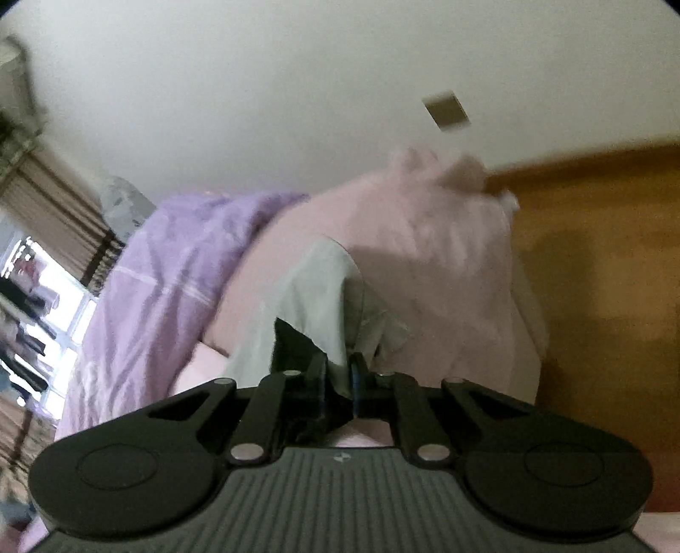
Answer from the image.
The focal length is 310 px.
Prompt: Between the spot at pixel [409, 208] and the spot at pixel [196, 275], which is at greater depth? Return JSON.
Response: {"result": "spot at pixel [196, 275]"}

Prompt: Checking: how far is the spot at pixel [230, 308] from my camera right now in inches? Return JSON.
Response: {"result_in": 11.2}

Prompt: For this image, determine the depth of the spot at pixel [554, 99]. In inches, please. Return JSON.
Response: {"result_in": 19.2}

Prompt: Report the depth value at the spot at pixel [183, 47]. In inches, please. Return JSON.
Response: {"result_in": 27.8}

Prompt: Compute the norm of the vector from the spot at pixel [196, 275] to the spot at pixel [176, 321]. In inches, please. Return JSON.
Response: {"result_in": 2.2}

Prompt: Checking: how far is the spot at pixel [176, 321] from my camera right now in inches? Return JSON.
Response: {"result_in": 11.9}

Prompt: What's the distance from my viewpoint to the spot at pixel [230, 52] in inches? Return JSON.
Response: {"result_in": 27.6}

